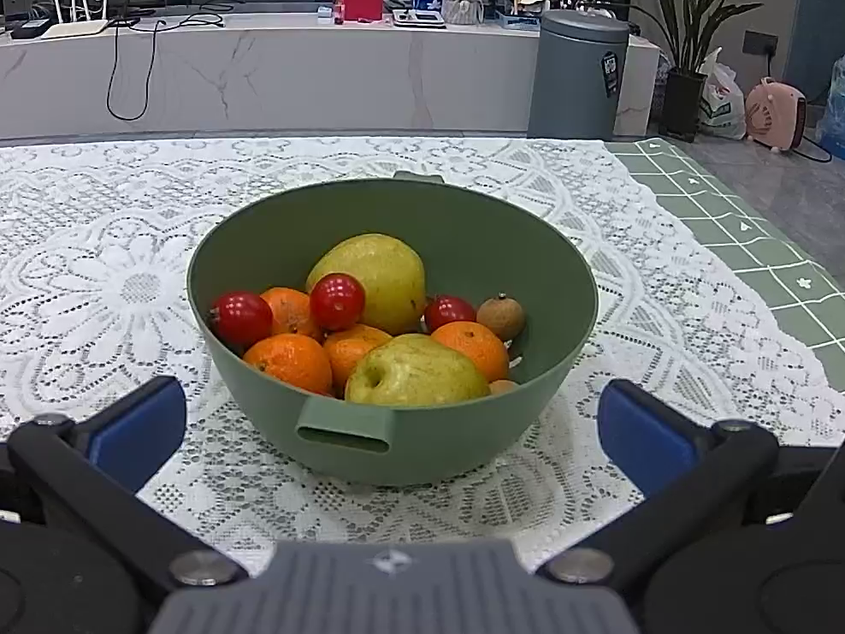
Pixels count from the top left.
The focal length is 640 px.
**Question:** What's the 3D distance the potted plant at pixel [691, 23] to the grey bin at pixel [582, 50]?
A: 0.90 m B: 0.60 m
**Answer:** B

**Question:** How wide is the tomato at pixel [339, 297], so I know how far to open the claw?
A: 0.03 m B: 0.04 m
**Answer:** A

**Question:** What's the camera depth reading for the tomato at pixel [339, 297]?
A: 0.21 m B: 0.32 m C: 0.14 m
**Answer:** B

